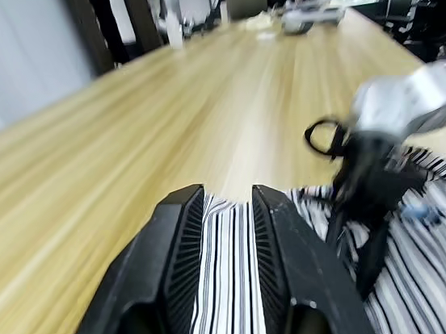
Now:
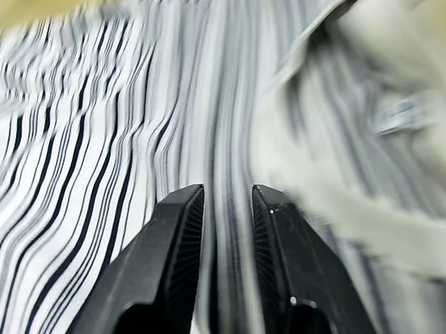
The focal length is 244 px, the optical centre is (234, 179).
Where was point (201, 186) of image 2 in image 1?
on the gripper
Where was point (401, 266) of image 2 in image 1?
out of view
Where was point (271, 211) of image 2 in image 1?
on the gripper
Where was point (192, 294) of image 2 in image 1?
on the gripper
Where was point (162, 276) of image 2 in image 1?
on the gripper
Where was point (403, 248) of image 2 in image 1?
out of view
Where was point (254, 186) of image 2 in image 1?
on the gripper
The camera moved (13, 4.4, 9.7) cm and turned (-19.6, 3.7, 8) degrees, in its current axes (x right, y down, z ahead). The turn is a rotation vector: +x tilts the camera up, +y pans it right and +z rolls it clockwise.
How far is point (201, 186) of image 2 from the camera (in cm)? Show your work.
Match in image 1: it moves with the camera, so can't triangulate
Depth by eye ~ 10.0 cm
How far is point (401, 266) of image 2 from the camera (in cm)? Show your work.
Match in image 1: out of view, so can't triangulate
Depth by eye ~ 8.6 cm
